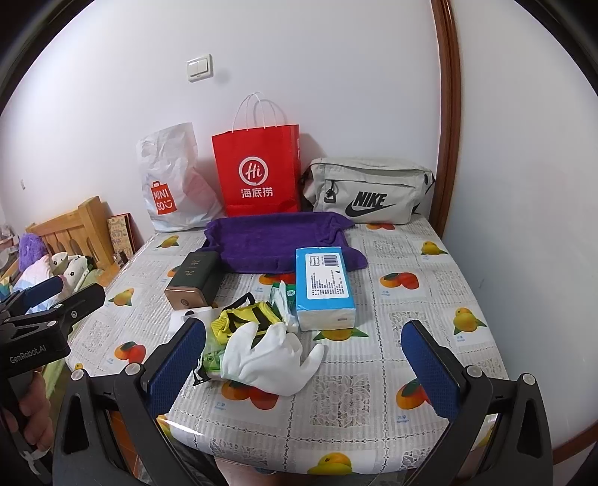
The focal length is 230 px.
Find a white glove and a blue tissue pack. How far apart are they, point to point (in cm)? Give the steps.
White glove: at (269, 355), depth ~ 27.5 cm
Blue tissue pack: at (323, 288), depth ~ 36.2 cm
Difference across the image ~ 10.8 cm
Depth difference = 36.2 - 27.5 = 8.7 cm
Distance = sqrt(difference across the image**2 + depth difference**2) = sqrt(10.8**2 + 8.7**2) = 13.9 cm
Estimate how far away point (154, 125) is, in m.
0.61
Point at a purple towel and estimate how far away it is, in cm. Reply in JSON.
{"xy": [277, 241], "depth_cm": 58.2}
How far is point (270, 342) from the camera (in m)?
0.28
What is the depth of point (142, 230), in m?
0.87
